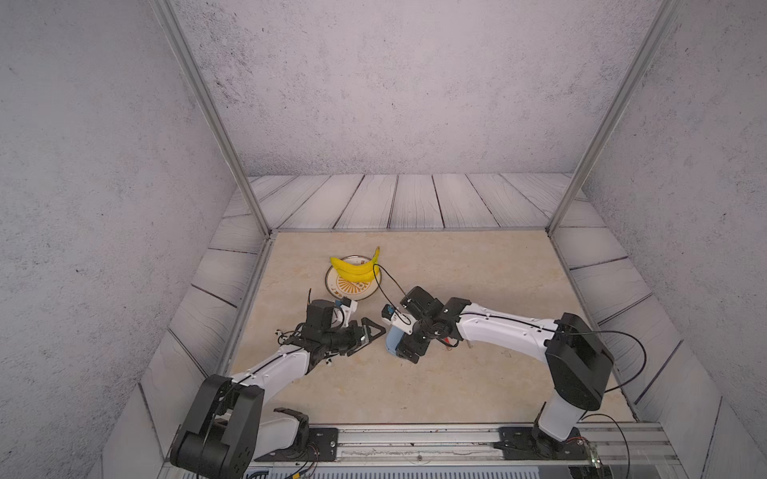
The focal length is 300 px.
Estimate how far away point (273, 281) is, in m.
1.09
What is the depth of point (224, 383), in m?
0.45
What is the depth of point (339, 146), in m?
1.01
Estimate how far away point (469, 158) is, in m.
1.04
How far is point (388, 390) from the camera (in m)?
0.84
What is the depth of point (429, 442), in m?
0.76
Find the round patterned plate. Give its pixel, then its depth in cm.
(340, 286), 105.5 cm
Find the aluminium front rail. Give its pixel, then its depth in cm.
(394, 446), 75.6 cm
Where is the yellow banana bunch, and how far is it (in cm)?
(364, 272), 104.1 cm
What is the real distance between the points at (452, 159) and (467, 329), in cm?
65.4
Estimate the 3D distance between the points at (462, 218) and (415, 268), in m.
0.31
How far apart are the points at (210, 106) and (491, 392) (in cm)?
113.8
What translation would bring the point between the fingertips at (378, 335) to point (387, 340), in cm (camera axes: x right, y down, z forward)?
2.7, 1.2, -0.5
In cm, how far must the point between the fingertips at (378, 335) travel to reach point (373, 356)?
9.0
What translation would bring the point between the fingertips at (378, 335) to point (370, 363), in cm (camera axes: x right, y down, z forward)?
-2.5, 8.8, 3.2
